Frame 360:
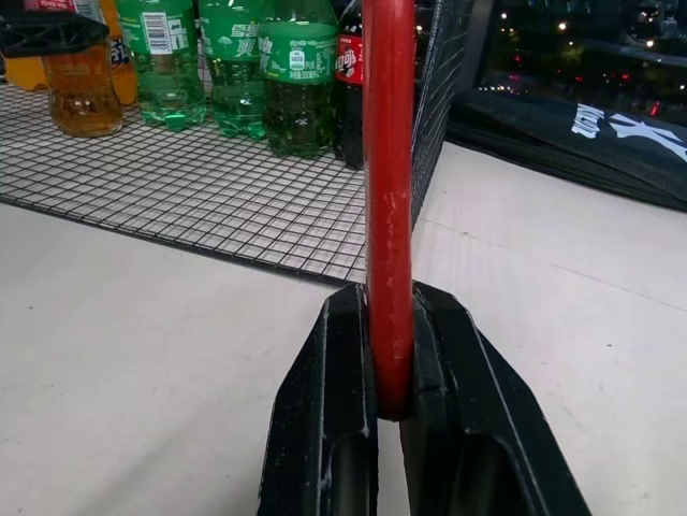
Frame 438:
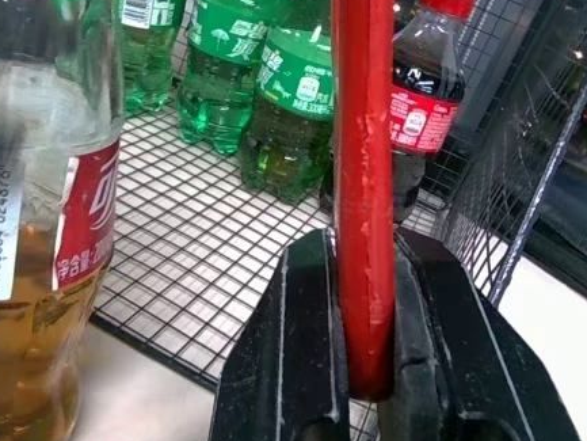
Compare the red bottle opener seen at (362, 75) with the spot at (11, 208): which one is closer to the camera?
the red bottle opener seen at (362, 75)

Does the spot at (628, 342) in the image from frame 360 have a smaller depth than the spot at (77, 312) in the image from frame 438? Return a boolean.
false

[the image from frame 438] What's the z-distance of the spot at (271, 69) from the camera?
about 30.6 cm

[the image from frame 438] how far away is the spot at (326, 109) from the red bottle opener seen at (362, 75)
about 24.9 cm

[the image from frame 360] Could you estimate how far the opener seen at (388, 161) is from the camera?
about 6.6 cm

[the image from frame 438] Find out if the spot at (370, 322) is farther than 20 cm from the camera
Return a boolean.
false

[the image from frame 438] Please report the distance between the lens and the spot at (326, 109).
about 31.0 cm

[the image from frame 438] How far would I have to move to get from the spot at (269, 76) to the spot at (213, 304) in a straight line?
about 13.9 cm

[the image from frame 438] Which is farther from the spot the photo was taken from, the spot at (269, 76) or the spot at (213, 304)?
the spot at (269, 76)

